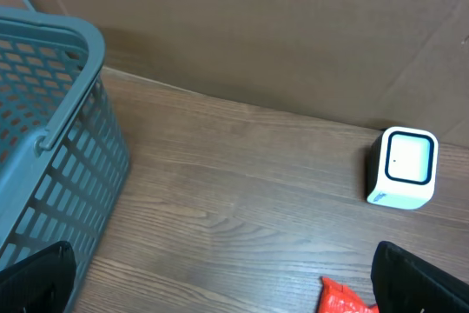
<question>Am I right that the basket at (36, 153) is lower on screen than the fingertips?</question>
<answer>No.</answer>
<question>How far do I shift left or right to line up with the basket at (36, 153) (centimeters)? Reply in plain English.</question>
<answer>The lateral move that lines the hand up with the basket at (36, 153) is 17.5 cm left.</answer>
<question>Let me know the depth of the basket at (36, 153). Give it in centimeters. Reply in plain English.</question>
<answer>In camera coordinates, the basket at (36, 153) has a depth of 26.8 cm.</answer>
